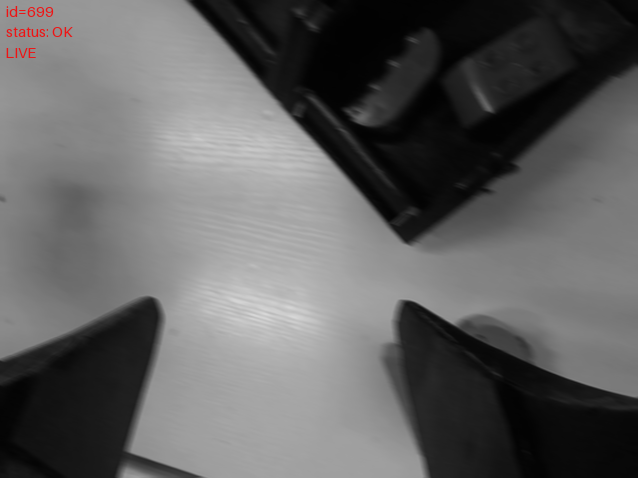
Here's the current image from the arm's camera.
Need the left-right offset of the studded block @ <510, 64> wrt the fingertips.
right: 117 millimeters

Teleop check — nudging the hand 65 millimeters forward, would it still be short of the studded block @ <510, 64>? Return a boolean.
true

